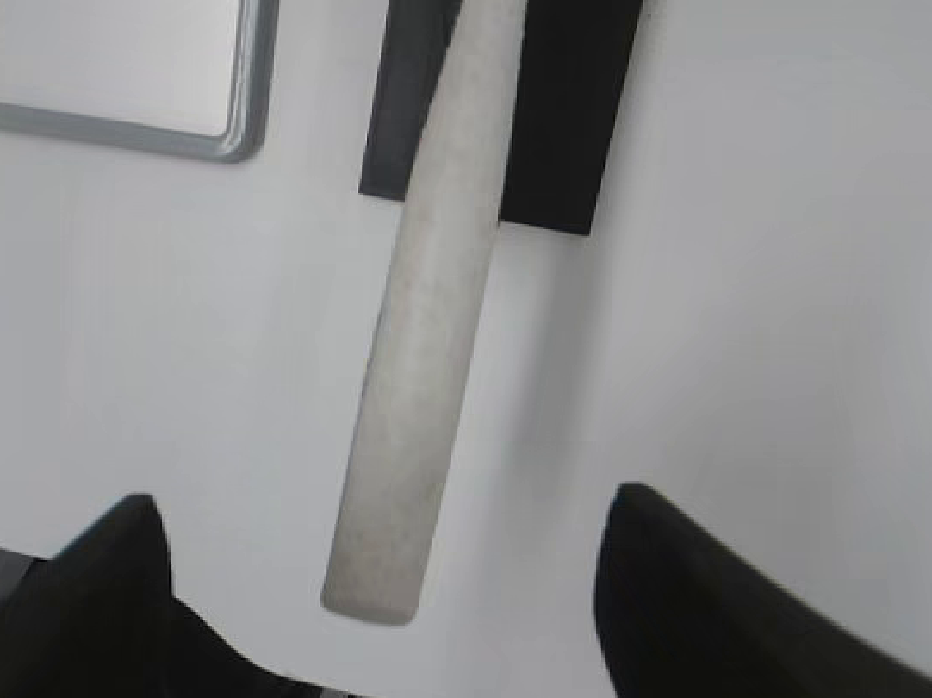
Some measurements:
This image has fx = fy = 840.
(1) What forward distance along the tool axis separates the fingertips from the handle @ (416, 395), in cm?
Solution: 3.3 centimeters.
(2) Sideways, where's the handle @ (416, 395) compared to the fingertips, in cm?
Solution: Right by 0.6 centimeters.
